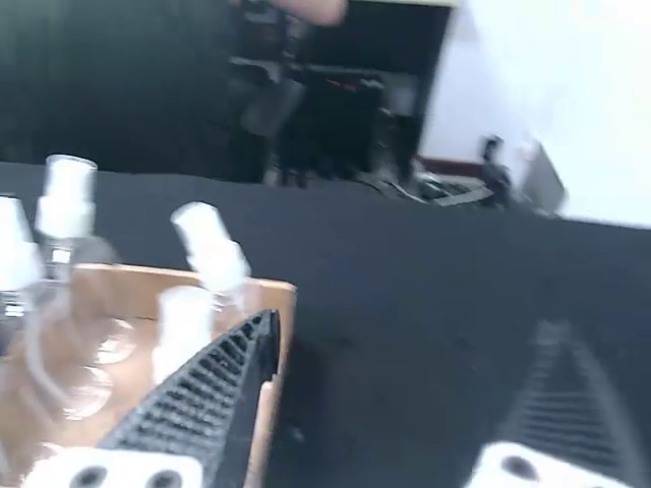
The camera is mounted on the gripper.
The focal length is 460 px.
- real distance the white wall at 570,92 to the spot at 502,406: 1.11 m
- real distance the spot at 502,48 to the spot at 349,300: 1.43 m
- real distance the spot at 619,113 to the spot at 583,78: 0.20 m
